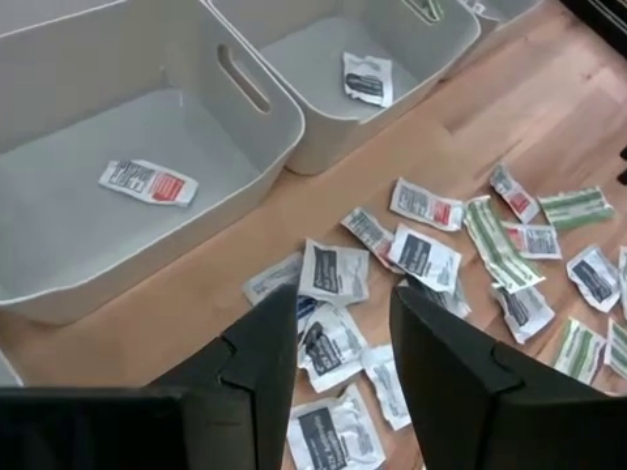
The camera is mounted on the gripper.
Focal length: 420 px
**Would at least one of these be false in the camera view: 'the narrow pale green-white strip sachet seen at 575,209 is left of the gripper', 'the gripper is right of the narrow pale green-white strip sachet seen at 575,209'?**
Yes

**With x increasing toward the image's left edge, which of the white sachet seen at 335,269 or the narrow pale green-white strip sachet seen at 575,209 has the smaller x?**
The narrow pale green-white strip sachet

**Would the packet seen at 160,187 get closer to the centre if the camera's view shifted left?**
Yes

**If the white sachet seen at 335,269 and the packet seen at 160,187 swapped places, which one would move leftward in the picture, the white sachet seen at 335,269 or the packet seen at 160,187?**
The white sachet

